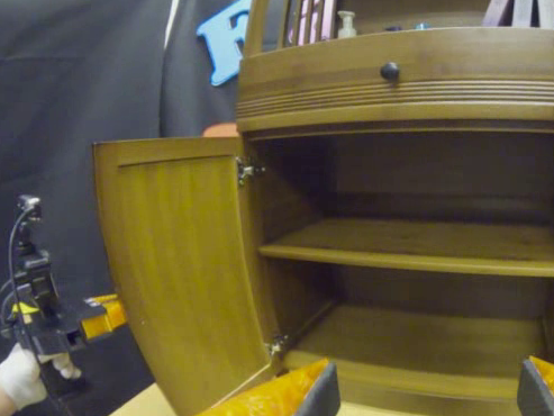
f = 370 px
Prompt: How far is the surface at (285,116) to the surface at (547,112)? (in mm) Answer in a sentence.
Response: It's about 380 millimetres.

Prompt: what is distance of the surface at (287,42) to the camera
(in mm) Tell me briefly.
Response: 682 millimetres or so.

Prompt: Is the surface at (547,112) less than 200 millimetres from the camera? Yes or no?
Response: no

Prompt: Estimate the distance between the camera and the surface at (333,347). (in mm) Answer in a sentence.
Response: I'd estimate 724 millimetres.

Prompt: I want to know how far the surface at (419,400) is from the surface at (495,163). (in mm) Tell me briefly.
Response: Straight line: 636 millimetres.

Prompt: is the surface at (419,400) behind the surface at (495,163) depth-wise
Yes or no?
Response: no

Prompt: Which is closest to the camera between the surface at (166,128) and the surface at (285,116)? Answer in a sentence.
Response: The nearer one is the surface at (285,116).

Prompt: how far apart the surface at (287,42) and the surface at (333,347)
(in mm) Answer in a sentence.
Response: My estimate is 733 millimetres.

